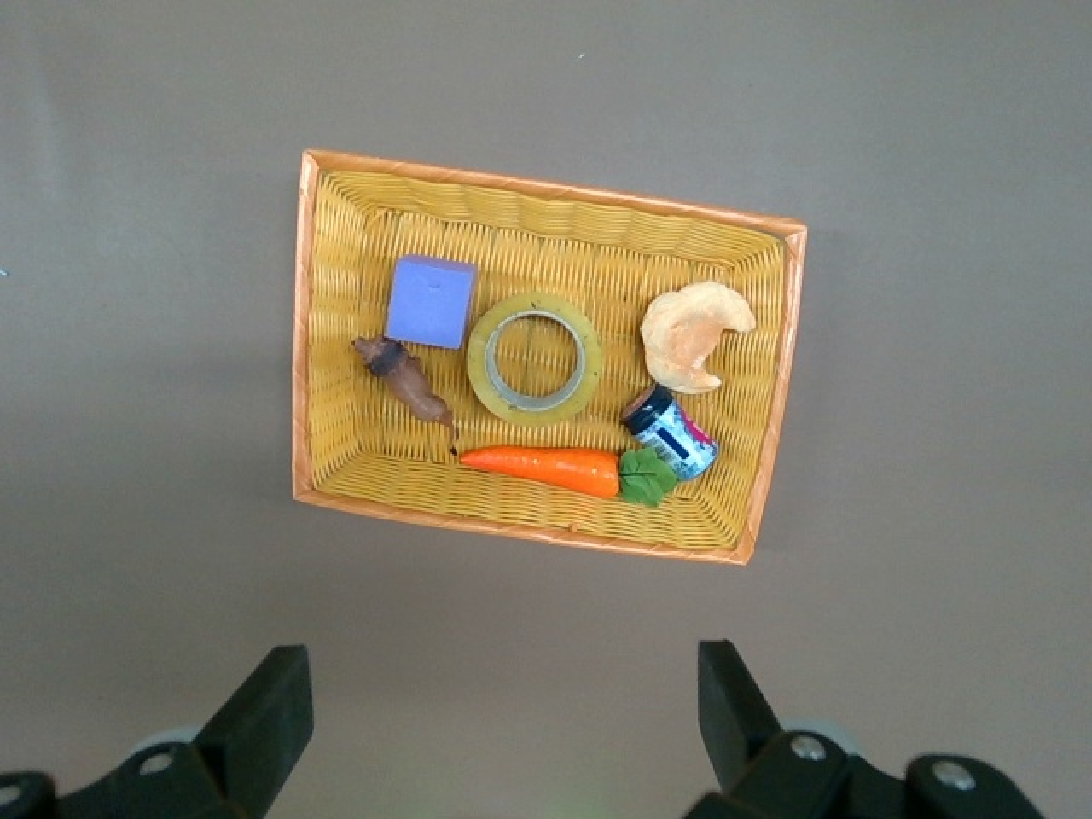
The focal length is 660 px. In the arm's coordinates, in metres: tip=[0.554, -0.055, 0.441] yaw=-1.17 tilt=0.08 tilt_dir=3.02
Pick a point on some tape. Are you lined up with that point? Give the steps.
Tape: pixel (529, 410)
Where the gripper would land: (551, 391)
Gap right in the image ≈ -0.018 m
Gap up in the image ≈ -0.013 m
Image right, in the arm's axes = (cos(yaw), sin(yaw)) = (cos(-1.17), sin(-1.17)) = (0.390, -0.921)
Image up, in the arm's axes = (-sin(yaw), cos(yaw)) = (0.921, 0.390)
Move = gap right × image right + gap up × image up = -0.018 × (0.390, -0.921) + (-0.013) × (0.921, 0.390) = (-0.019, 0.012) m
New position = tip + move = (0.554, -0.055) + (-0.019, 0.012) = (0.535, -0.043) m
Distance to move = √((-0.019)² + 0.012²) = 0.022 m
Lined up (within 0.02 m)? 0.022 ≥ 0.02, so no
